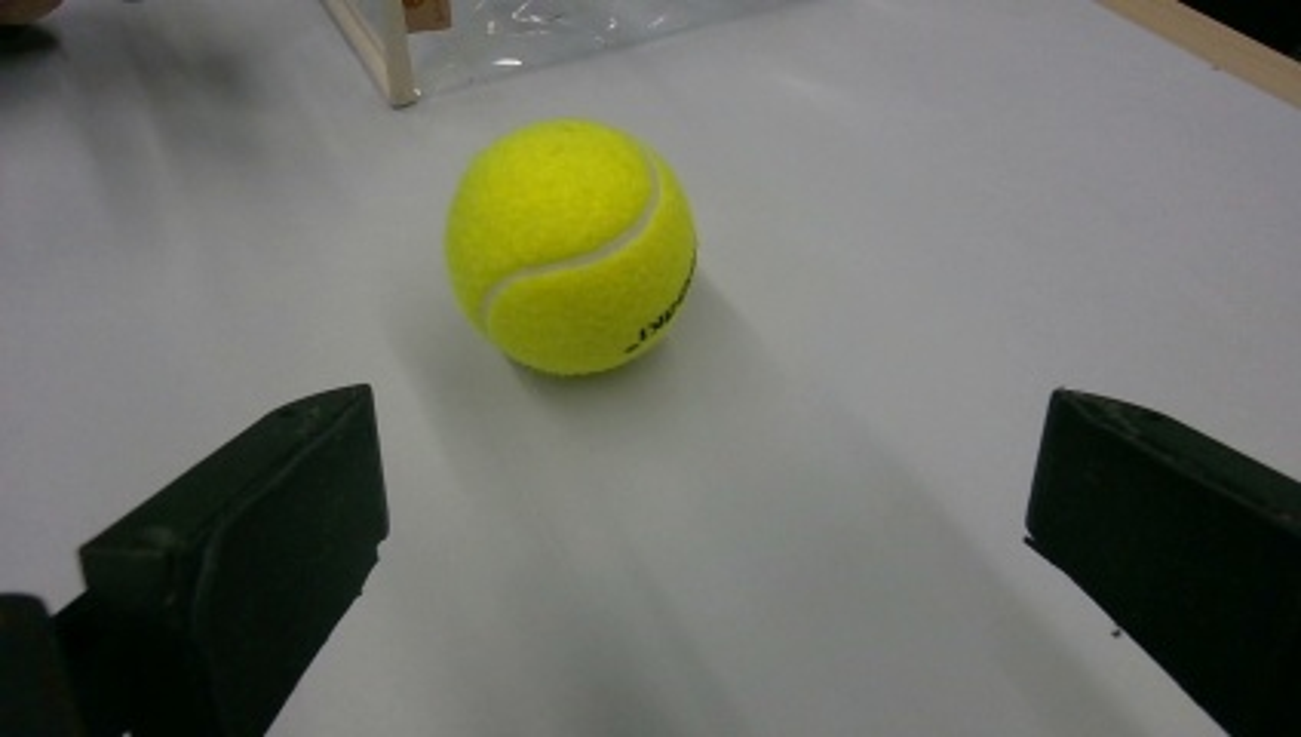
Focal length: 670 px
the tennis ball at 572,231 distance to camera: 6 in
